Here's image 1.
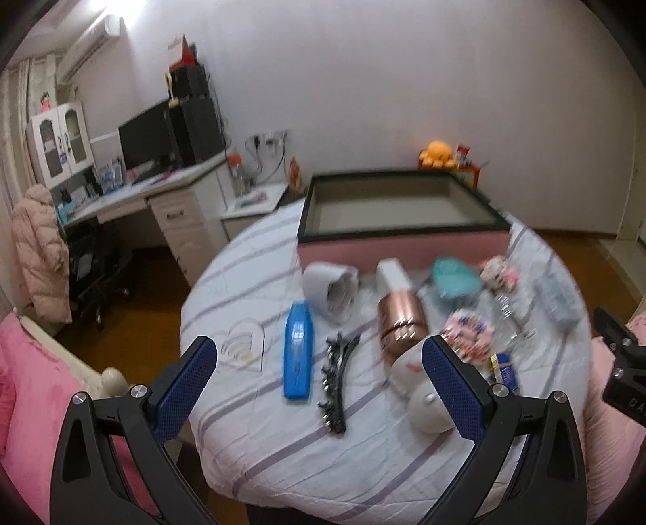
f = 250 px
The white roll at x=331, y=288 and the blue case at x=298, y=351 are 0.071 m apart.
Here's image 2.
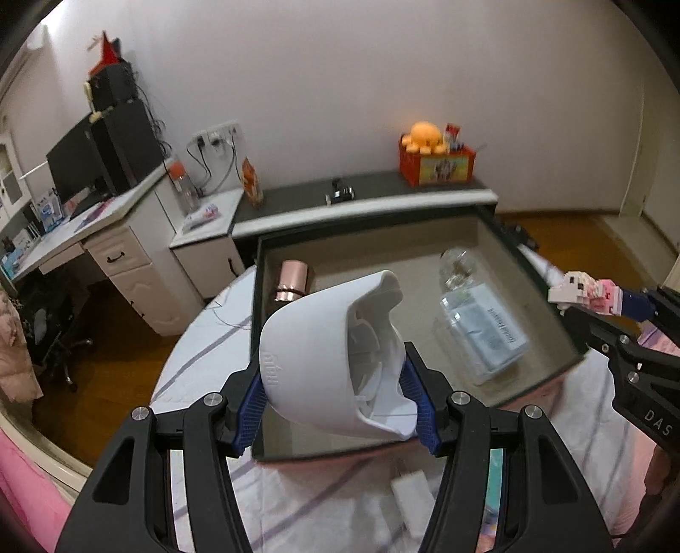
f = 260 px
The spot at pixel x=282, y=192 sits 1.191 m from the camera.
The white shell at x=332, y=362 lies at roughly 0.068 m from the camera.
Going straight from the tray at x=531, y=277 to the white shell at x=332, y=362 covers 0.255 m.
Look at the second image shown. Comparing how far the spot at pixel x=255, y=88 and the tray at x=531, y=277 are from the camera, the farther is the spot at pixel x=255, y=88.
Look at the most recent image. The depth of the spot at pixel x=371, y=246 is 0.318 m.
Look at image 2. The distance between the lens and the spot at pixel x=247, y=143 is 1.072 m.
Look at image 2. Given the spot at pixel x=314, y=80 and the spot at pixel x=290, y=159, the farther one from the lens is the spot at pixel x=290, y=159.
